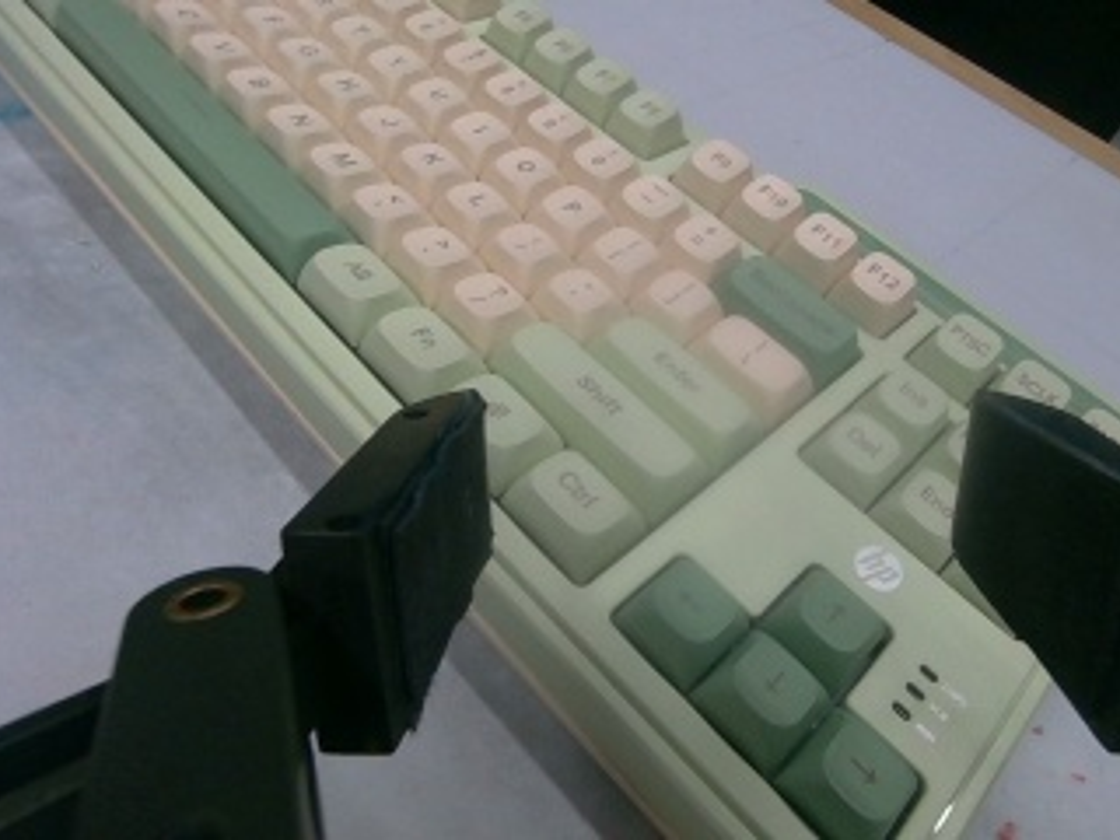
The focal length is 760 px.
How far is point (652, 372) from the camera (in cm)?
16.3
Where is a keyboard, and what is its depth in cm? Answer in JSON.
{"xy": [446, 215], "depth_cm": 18.5}
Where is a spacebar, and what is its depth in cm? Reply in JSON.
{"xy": [260, 194], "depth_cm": 17.2}
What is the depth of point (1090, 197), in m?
0.35
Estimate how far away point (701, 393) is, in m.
0.16
